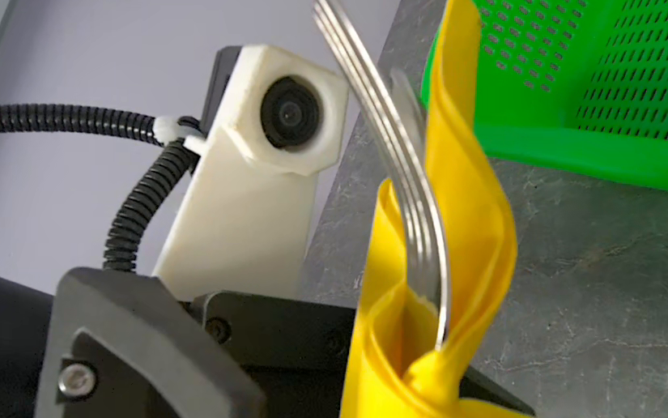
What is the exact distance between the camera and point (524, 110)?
14.30 inches

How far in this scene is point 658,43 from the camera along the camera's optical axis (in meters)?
0.32

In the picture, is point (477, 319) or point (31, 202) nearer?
point (477, 319)

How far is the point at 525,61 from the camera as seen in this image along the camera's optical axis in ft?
1.20

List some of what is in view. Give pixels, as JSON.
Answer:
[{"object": "fork", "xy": [389, 122]}]

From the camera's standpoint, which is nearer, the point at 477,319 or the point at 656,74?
the point at 477,319

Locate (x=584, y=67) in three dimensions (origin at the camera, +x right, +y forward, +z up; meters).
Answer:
(0.171, 0.366, 0.089)

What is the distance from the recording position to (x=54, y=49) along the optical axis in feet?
2.00

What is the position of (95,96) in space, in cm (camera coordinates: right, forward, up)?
(-25.1, 62.5, 10.9)

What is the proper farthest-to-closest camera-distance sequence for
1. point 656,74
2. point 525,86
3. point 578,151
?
point 525,86 > point 656,74 > point 578,151

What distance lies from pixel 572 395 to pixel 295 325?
7.82 inches

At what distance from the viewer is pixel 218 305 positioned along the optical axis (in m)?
0.16

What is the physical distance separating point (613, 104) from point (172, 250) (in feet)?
0.95

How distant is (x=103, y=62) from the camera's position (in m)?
0.63

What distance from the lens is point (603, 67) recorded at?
356 mm

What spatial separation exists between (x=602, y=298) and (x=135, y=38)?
0.55 meters

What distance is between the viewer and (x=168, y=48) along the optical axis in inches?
25.72

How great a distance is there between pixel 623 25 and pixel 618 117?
67 mm
